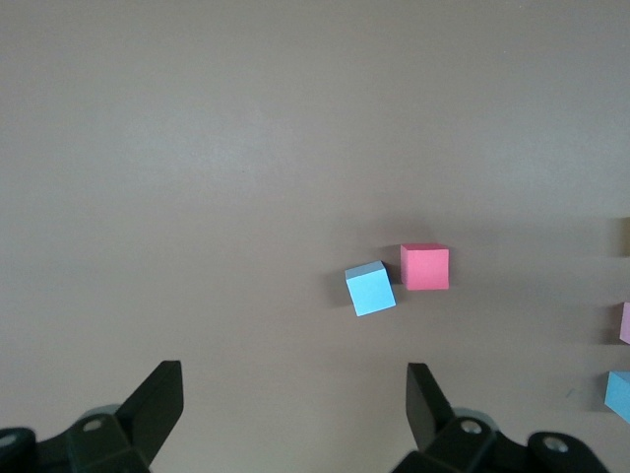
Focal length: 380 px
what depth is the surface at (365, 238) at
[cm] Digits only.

61.3

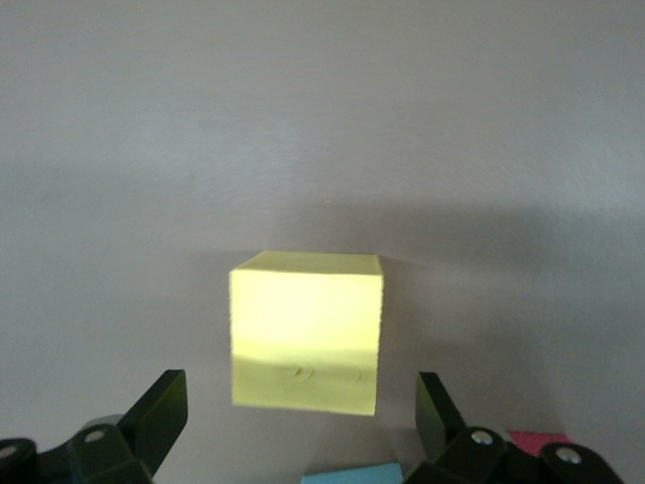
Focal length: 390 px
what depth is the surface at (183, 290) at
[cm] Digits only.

22.7

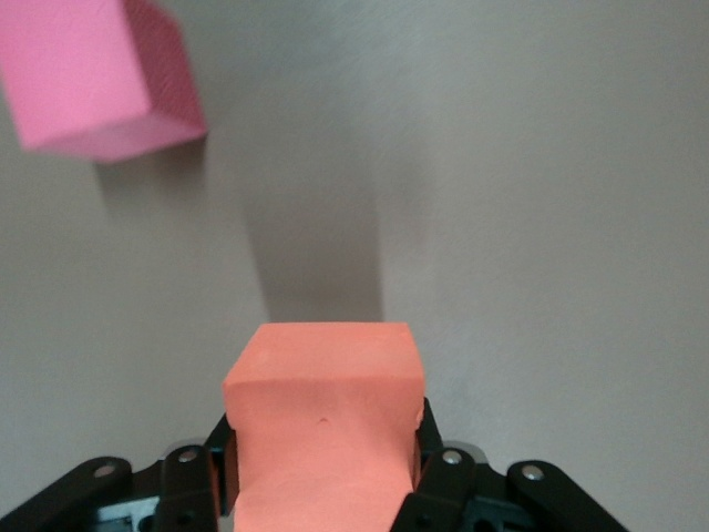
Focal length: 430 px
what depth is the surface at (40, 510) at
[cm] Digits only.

9.2

